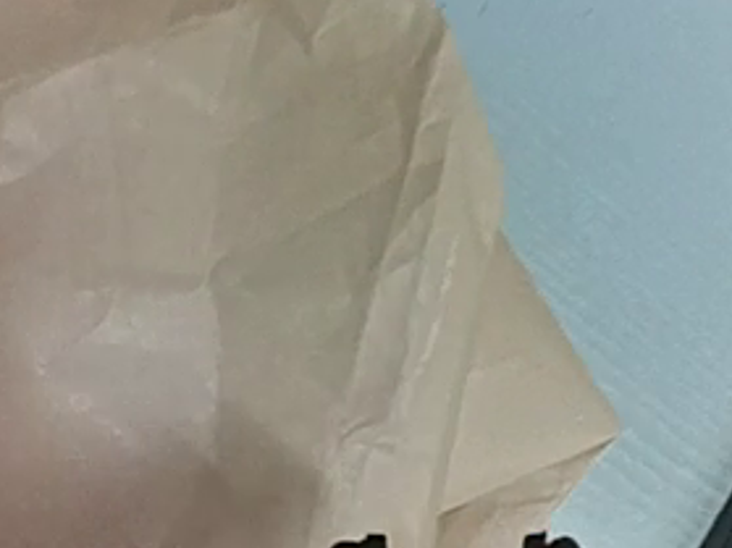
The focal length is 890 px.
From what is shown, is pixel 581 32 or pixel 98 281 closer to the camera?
pixel 98 281

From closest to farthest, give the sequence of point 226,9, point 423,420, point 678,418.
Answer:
1. point 226,9
2. point 423,420
3. point 678,418

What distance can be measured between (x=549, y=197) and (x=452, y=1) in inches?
2.30

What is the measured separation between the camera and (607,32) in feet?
0.79

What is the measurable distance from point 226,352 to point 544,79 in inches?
4.60

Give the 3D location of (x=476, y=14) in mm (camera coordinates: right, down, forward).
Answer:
(29, -69, 230)

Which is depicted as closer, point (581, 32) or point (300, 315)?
point (300, 315)

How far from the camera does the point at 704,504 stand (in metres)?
0.23

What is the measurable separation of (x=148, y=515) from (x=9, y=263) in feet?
0.19

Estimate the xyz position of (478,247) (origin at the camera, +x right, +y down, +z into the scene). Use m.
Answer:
(0.024, -0.006, 0.189)

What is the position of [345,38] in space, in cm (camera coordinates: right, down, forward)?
(-0.4, -4.5, 16.6)

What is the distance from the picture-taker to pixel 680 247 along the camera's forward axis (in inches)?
9.36

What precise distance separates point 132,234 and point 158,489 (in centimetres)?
5.1

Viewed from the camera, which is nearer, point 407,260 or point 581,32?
point 407,260

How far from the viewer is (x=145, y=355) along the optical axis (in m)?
0.17

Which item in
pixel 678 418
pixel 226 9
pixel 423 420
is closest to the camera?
pixel 226 9

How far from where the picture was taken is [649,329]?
0.760ft

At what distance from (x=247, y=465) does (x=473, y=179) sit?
7.5 cm

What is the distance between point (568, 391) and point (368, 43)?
9.7 centimetres

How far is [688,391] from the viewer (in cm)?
23.3

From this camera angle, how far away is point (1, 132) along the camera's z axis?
157mm

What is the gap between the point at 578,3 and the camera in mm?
239

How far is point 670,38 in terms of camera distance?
0.810ft
